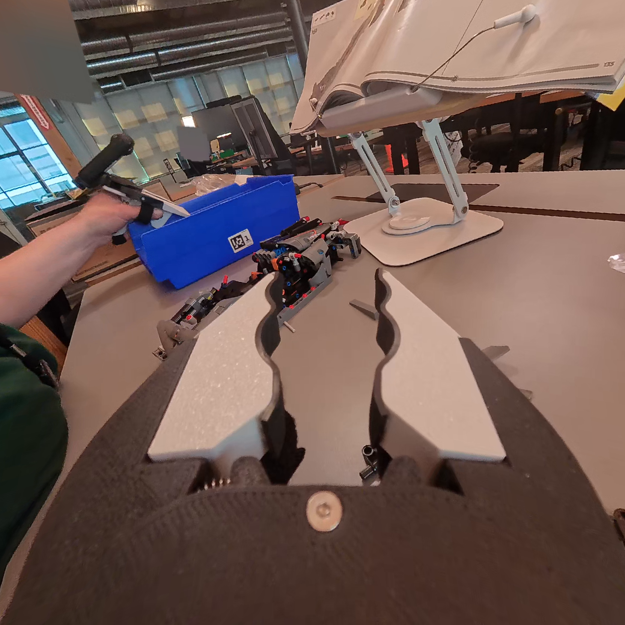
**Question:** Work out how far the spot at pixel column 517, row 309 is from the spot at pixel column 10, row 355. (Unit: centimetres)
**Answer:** Roughly 46.1 centimetres.

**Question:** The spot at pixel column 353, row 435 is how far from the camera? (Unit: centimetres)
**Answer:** Roughly 20.1 centimetres.

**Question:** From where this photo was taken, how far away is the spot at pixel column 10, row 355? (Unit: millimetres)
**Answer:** Roughly 303 millimetres.

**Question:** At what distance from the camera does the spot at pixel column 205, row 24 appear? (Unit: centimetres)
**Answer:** Roughly 475.2 centimetres.

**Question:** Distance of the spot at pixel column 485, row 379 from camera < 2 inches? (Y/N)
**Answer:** N.

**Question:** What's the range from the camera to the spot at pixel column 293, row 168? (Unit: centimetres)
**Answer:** Roughly 269.4 centimetres.

